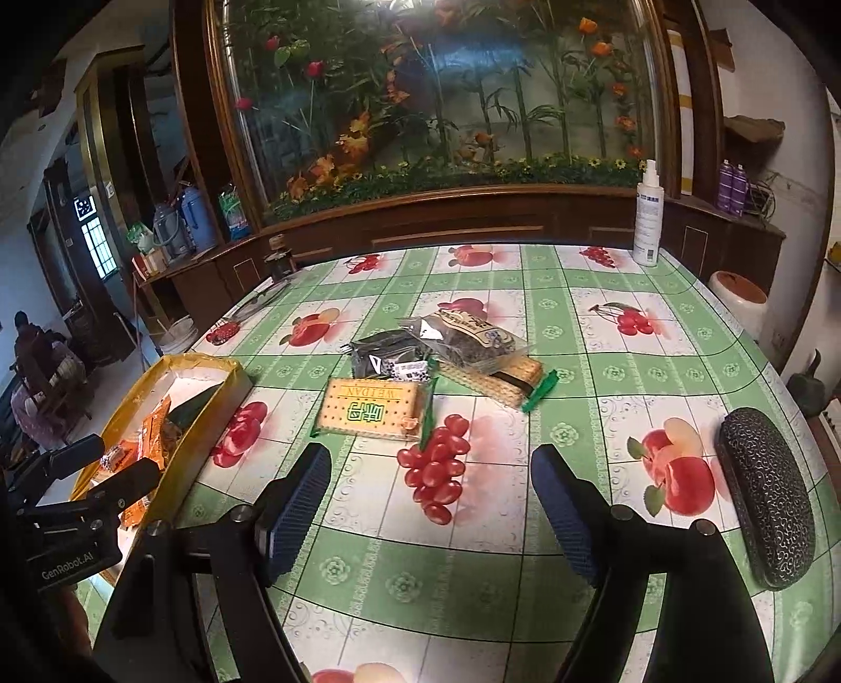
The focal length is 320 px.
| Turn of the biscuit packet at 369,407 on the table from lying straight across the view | 12° |
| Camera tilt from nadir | 55° |
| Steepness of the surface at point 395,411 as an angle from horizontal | 21° |
